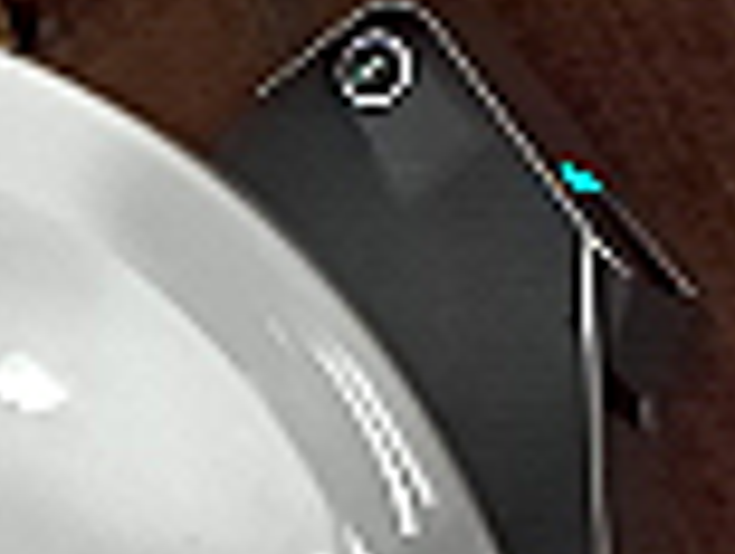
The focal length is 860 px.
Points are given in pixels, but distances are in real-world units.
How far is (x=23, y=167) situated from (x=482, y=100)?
51.4 centimetres

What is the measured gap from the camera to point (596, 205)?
631 mm

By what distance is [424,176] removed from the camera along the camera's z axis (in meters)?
0.63

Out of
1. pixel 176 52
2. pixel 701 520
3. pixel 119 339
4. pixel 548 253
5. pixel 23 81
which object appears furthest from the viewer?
pixel 176 52

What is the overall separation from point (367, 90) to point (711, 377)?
17.76 inches

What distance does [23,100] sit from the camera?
127 mm

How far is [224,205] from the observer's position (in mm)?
128

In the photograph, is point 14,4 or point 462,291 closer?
point 462,291

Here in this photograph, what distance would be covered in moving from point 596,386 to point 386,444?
47.9 centimetres

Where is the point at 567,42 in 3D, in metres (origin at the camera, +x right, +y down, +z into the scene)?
(0.195, -0.233, 0.876)

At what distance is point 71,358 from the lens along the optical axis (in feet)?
0.51

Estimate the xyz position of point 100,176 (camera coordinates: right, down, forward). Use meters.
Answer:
(-0.041, -0.015, 0.128)

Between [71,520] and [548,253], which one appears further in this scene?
[548,253]

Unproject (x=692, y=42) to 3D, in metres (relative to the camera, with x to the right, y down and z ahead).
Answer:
(0.297, -0.219, 0.840)

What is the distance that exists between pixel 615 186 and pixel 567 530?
39.5cm

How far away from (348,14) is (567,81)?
0.25 m

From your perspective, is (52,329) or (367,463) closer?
(367,463)

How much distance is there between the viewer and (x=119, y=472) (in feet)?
0.52

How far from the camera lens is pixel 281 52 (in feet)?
3.24

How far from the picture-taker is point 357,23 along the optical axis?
0.66 m

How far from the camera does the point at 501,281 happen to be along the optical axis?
0.61 m

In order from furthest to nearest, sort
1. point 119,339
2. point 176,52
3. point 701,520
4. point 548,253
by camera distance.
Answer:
point 176,52 → point 701,520 → point 548,253 → point 119,339

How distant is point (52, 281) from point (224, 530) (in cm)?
5.5
